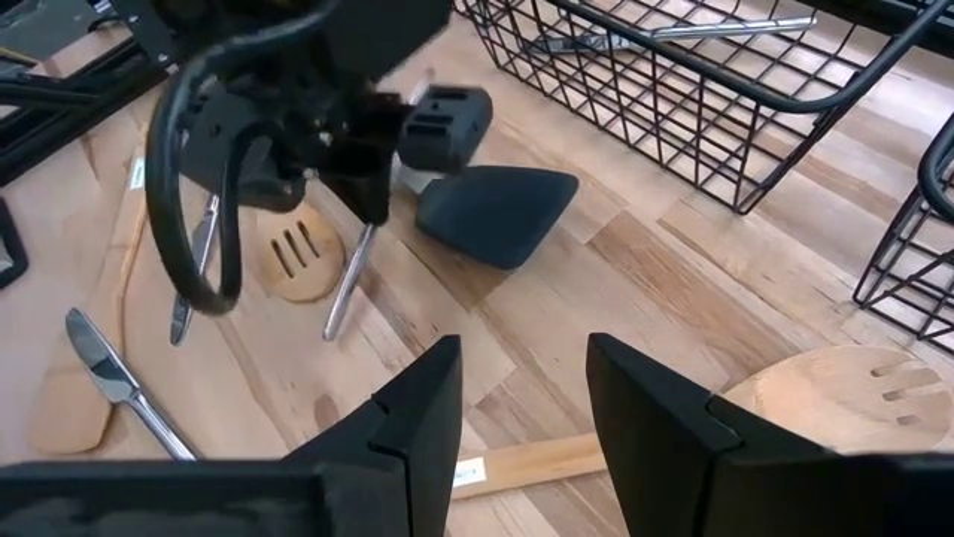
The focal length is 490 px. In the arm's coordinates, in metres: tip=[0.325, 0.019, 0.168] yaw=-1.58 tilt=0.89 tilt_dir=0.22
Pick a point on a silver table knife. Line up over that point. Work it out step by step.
Silver table knife: pixel (114, 379)
Where the gripper would land: (598, 455)
Error right in the picture ≈ -0.327 m
Error up in the picture ≈ 0.055 m
Picture right, in the arm's axes = (cos(yaw), sin(yaw)) = (cos(-1.58), sin(-1.58)) = (-0.009, -1.000)
Picture up, in the arm's axes = (-sin(yaw), cos(yaw)) = (1.000, -0.009)
Move = error right × picture right + error up × picture up = -0.327 × (-0.009, -1.000) + 0.055 × (1.000, -0.009) = (0.058, 0.327) m
Target = tip + move = (0.325, 0.019) + (0.058, 0.327) = (0.383, 0.346) m
Distance to move = √(0.058² + 0.327²) = 0.332 m
Already lined up (within 0.02 m)? 0.332 ≥ 0.02, so no
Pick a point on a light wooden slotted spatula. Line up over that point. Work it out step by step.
Light wooden slotted spatula: pixel (300, 248)
Where the gripper would land: (598, 455)
Error right in the picture ≈ -0.200 m
Error up in the picture ≈ 0.148 m
Picture right, in the arm's axes = (cos(yaw), sin(yaw)) = (cos(-1.58), sin(-1.58)) = (-0.009, -1.000)
Picture up, in the arm's axes = (-sin(yaw), cos(yaw)) = (1.000, -0.009)
Move = error right × picture right + error up × picture up = -0.200 × (-0.009, -1.000) + 0.148 × (1.000, -0.009) = (0.150, 0.199) m
Target = tip + move = (0.325, 0.019) + (0.150, 0.199) = (0.475, 0.218) m
Distance to move = √(0.150² + 0.199²) = 0.249 m
Already lined up (within 0.02 m)? 0.249 ≥ 0.02, so no
